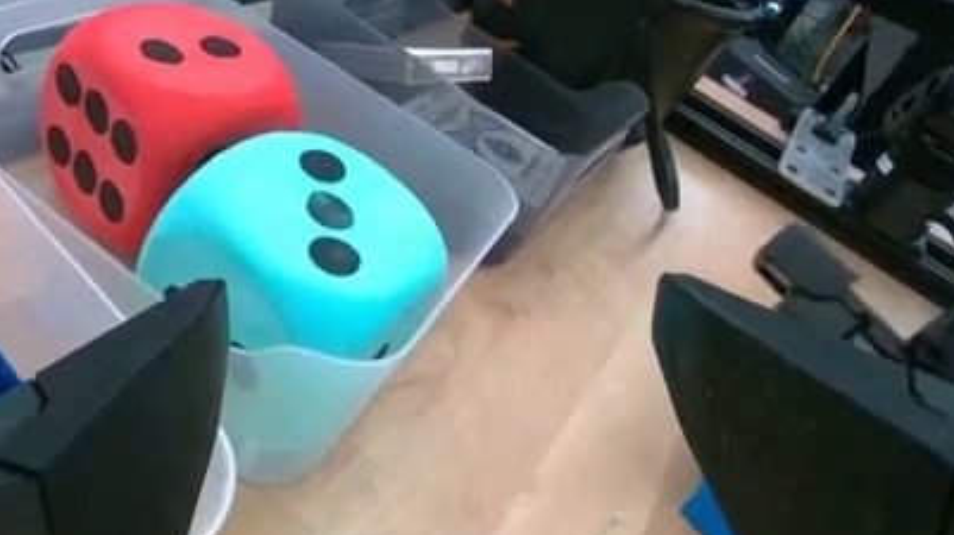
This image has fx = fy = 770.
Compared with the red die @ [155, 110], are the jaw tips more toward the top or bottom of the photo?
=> bottom
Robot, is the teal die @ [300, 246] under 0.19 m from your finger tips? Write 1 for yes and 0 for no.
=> 1
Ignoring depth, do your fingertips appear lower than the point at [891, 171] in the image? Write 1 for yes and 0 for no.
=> 1
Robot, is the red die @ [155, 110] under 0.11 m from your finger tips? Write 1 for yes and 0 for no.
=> 0
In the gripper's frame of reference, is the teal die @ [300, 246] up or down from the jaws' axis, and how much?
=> down: 0.048 m
